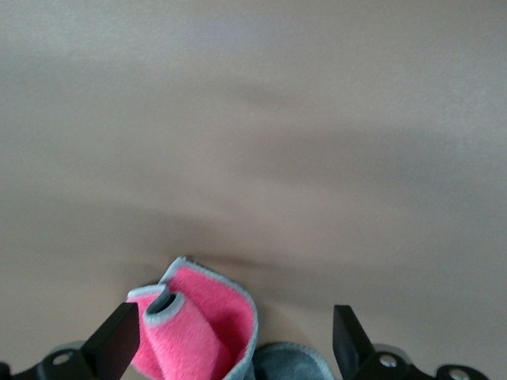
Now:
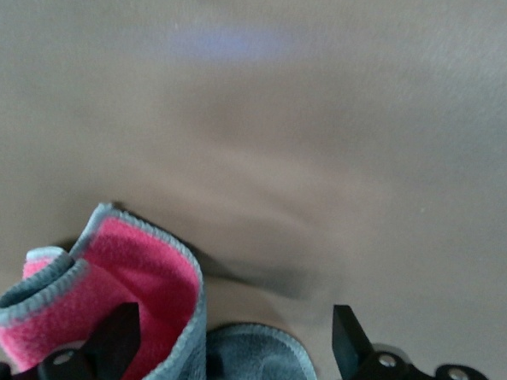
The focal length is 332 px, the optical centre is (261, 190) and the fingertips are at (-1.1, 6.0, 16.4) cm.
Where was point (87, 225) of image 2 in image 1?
[168, 272]
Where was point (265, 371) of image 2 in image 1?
[298, 376]
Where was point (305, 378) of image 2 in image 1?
out of view
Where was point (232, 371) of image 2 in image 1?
[274, 376]
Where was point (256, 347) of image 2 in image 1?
[289, 357]
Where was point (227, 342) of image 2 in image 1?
[267, 357]
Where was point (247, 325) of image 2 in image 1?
[281, 343]
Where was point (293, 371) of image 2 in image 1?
out of view
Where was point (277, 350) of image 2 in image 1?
[305, 359]
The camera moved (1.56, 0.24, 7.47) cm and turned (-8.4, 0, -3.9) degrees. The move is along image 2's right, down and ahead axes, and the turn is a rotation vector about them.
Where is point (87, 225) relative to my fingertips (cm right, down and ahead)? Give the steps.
Match in image 1: (168, 272)
Lens distortion: small
Without the rotation = (168, 272) rotated by (8.4, 0, 3.9) degrees = (167, 216)
Shift in x = 167 - 87 = 80 px
Pixels from centre = 167 - 261 = -94 px
Depth = (focal length · move right - pixels from centre · move ahead) / shift = (332 · 1.56 - (-94) · 7.47) / 80 = (517.92 - (-702.18)) / 80 = 1220.1 / 80 = 15.3 cm
Right of the camera = (x - centre x) · depth / focal length = (87 - 261) · 15.3 / 332 = -8.0 cm
Down from the camera = (y - centre y) · depth / focal length = (225 - 190) · 15.3 / 332 = 1.6 cm
Offset = (right, down, depth) - fingertips = (-8.0, 1.6, 15.3) - (-1.1, 6.0, 16.4) = (-6.9, -4.4, -1.1) cm
Is that point where the fingertips would close? no
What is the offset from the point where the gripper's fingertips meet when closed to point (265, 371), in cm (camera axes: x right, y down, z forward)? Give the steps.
Match in image 1: (298, 376)
Lens distortion: small
Without the rotation = (298, 376) rotated by (8.4, 0, 3.9) degrees = (285, 318)
Shift in y = 318 - 371 = -53 px
Pixels from centre = 318 - 190 = 128 px
Depth = (focal length · move down - pixels from centre · move ahead) / shift = (332 · 0.24 - 128 · 7.47) / (-53) = (79.68 - 956.16) / (-53) = -876.48 / (-53) = 16.5 cm
Right of the camera = (x - centre x) · depth / focal length = (265 - 261) · 16.5 / 332 = 0.2 cm
Down from the camera = (y - centre y) · depth / focal length = (371 - 190) · 16.5 / 332 = 9.0 cm
Offset = (right, down, depth) - fingertips = (0.2, 9.0, 16.5) - (-1.1, 6.0, 16.4) = (1.3, 3.0, 0.1) cm
Is that point where the fingertips would close? no
